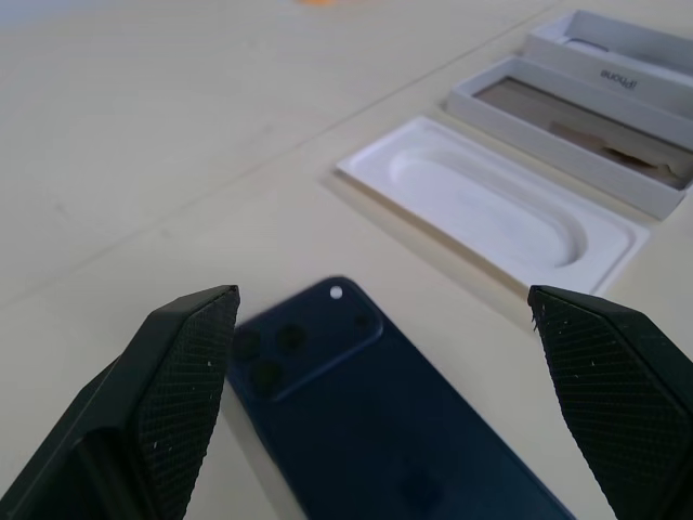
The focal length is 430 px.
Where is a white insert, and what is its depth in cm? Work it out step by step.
Location: (549, 237)
Endpoints: (368, 147), (617, 272)
Size in the image = sqrt((617 - 368)^2 + (272 - 147)^2) = 279 px
Physical size: about 17.3 cm
Depth = focal length * physical size / size in the image = 430 * 17.3 / 279 = 26.7 cm
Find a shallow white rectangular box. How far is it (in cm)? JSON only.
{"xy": [657, 199], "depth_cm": 25.6}
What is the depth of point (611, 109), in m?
0.34
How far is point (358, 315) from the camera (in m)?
0.21
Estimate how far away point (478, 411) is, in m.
0.18
